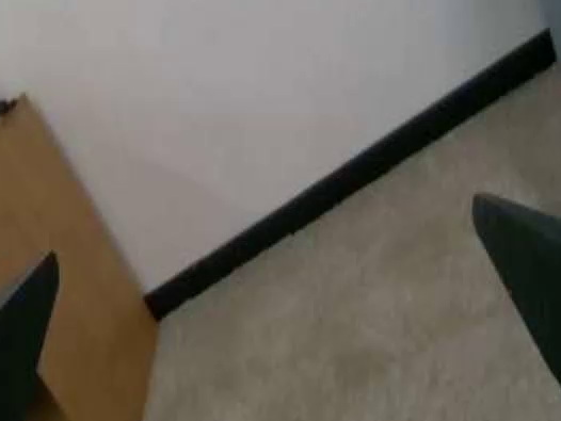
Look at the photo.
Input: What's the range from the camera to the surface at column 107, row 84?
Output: That's 89.3 centimeters.
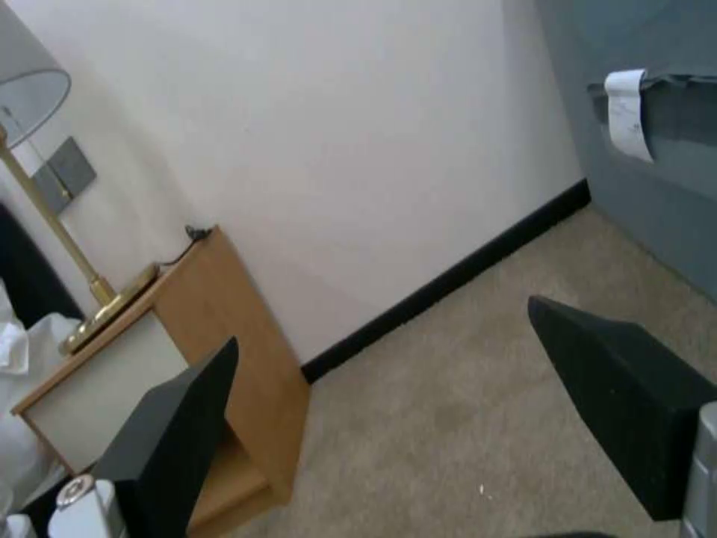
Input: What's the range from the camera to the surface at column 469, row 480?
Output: That's 57.2 centimeters.
